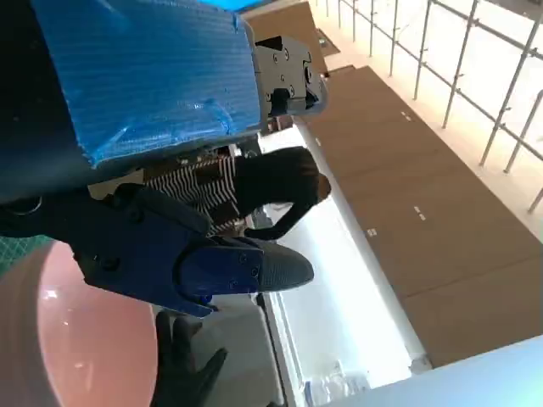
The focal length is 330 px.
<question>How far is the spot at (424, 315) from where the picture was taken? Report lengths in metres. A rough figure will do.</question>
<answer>1.89 metres.</answer>
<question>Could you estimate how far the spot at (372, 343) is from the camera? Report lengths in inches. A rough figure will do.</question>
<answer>81 inches.</answer>
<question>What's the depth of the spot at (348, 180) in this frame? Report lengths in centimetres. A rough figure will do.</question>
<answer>257 centimetres.</answer>
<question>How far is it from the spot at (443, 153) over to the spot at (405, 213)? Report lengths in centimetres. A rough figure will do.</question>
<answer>65 centimetres.</answer>
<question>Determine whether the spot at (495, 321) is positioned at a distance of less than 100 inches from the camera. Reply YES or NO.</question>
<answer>YES.</answer>
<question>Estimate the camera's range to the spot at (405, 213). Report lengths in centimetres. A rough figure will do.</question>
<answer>230 centimetres.</answer>
